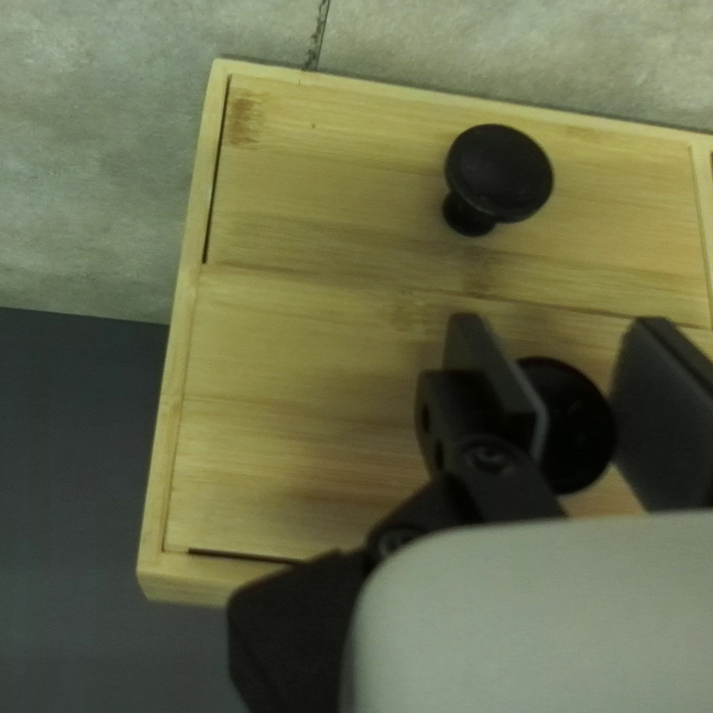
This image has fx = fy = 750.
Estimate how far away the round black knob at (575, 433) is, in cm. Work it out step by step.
True span ~ 2.9 cm
Edge pixels: (559, 360), (587, 486)
Span in pixels = sqrt((587 - 559)**2 + (486 - 360)**2) = 129 px
Depth = focal length * true span / span in pixels = 750 * 2.9 / 129 = 16.9 cm
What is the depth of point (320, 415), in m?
0.185
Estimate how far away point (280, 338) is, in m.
0.192
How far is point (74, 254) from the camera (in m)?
0.392
